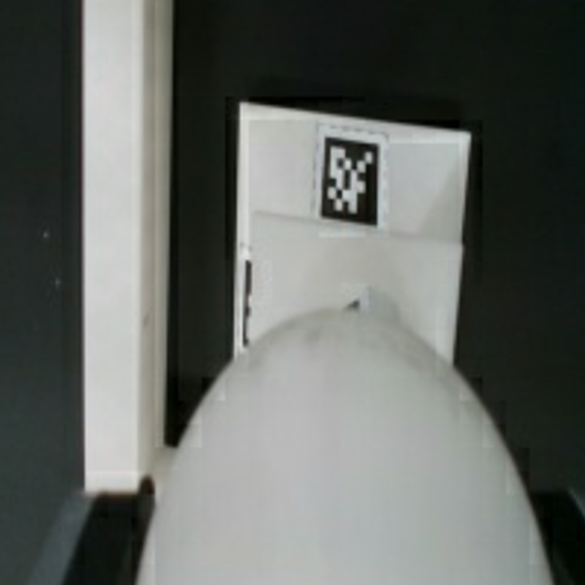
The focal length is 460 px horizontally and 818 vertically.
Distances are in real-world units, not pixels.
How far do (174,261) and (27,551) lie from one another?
107mm

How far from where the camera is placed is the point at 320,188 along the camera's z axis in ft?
0.550

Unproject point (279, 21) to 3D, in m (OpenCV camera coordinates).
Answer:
(-0.005, -0.059, 0.179)

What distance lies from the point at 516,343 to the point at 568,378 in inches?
0.91

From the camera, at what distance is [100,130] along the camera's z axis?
16.0 centimetres

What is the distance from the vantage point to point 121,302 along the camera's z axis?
168mm

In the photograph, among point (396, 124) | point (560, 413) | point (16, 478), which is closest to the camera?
point (396, 124)

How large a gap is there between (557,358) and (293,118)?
120mm

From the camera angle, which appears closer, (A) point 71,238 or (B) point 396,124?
(B) point 396,124

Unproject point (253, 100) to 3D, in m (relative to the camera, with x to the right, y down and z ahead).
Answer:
(-0.016, -0.043, 0.184)

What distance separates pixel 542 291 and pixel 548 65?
0.162 feet

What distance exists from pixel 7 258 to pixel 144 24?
0.314 feet

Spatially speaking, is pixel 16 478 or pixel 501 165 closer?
pixel 501 165

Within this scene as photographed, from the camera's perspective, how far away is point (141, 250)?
0.551 ft

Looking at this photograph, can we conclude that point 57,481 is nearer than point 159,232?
No

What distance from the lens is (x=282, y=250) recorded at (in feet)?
0.413

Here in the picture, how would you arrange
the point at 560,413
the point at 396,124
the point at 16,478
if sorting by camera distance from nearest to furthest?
the point at 396,124 → the point at 560,413 → the point at 16,478

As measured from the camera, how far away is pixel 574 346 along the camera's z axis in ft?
0.612

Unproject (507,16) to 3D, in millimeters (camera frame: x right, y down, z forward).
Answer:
(81, -59, 173)

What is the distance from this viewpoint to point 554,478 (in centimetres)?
19.4

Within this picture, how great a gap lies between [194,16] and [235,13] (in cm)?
1.6

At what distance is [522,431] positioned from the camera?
193 millimetres

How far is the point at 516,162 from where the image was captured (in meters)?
0.179
